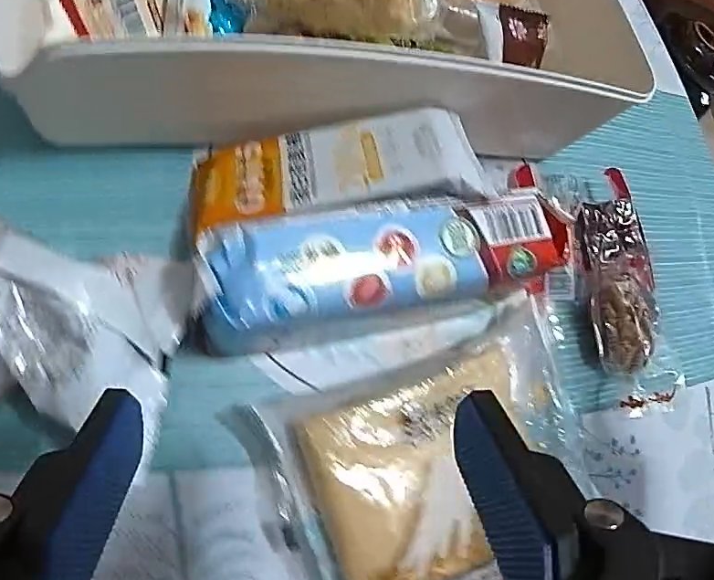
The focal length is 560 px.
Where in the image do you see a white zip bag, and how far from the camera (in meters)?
[23,331], 0.165 meters

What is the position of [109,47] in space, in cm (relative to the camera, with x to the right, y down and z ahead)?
(-8.3, -8.2, 16.5)

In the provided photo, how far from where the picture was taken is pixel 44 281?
0.168 m

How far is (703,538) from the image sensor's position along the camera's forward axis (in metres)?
0.299

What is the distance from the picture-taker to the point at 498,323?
0.283 m

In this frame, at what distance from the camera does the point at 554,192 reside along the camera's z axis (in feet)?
0.988

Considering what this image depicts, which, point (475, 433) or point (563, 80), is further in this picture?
point (563, 80)

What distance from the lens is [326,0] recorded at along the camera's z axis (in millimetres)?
234

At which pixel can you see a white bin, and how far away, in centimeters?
(297,94), 21.7 centimeters

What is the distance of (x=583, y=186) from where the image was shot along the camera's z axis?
1.081ft

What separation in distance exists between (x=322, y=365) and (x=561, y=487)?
17.1cm

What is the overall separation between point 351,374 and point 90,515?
0.176 metres

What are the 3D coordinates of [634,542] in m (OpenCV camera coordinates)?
(0.043, 0.038, 0.072)

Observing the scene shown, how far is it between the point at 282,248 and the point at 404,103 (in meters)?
0.093

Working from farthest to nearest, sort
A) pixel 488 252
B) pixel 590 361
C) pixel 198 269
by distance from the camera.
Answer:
pixel 590 361
pixel 488 252
pixel 198 269

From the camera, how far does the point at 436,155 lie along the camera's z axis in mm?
218

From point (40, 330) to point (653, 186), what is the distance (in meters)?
0.379

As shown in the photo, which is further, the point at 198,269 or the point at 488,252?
the point at 488,252

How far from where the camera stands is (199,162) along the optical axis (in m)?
0.253

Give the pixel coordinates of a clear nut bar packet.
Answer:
(623, 293)
